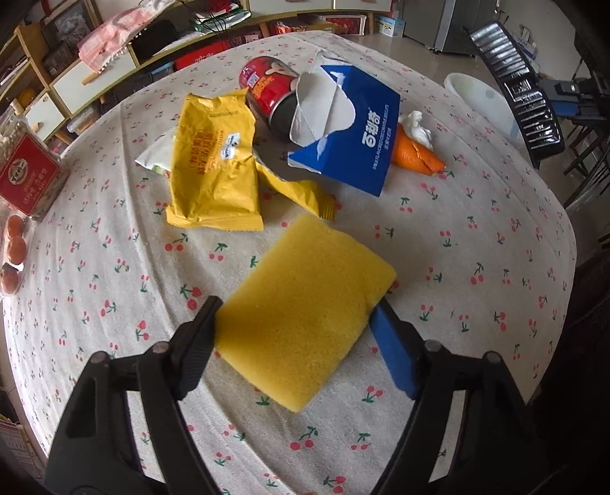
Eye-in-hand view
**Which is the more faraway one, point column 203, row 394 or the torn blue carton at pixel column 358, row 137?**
the torn blue carton at pixel column 358, row 137

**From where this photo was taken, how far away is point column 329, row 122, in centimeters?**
approx. 14.1 centimeters

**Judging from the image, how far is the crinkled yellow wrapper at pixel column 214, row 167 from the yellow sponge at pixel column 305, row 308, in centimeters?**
approx. 11.6 centimeters

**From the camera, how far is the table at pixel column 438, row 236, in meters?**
approx. 0.145 meters

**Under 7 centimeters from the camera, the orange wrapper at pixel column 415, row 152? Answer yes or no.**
no

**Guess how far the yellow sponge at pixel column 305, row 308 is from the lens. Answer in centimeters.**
approx. 10.1 centimeters

